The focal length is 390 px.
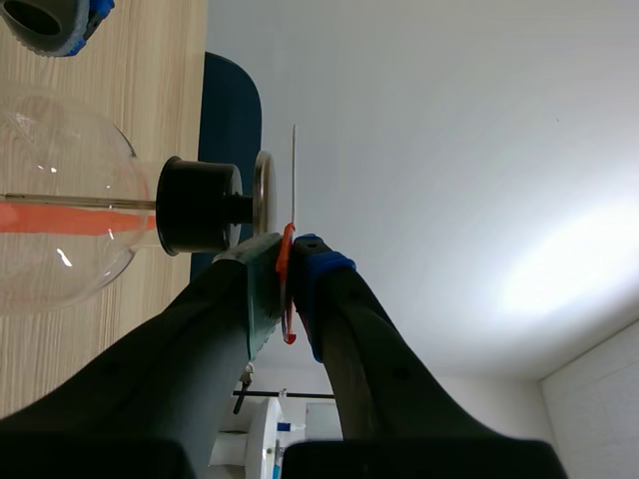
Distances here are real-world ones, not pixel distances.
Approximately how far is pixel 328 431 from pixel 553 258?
1764mm

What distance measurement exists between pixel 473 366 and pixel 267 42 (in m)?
2.31

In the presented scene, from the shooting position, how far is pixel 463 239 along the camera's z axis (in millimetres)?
1553

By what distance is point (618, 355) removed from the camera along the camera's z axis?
80.38 inches

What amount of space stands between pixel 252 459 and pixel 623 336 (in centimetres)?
206.1

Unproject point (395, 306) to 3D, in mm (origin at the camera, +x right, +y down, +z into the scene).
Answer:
(353, 350, 1962)

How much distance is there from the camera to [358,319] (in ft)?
0.27

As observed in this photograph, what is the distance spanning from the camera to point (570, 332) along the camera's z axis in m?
2.12

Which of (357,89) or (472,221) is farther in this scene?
(472,221)

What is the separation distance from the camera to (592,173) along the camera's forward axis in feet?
4.22

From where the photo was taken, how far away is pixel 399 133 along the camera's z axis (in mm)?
1200

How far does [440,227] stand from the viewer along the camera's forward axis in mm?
1502

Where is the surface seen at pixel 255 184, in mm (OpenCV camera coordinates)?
(-26, -19, 143)

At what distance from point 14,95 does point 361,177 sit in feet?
3.83

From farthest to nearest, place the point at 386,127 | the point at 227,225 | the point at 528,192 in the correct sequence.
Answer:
the point at 528,192 → the point at 386,127 → the point at 227,225

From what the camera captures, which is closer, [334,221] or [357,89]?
[357,89]

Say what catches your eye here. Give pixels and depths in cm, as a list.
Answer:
- disc [265, 194]: 14.2 cm

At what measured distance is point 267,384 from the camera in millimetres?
2576
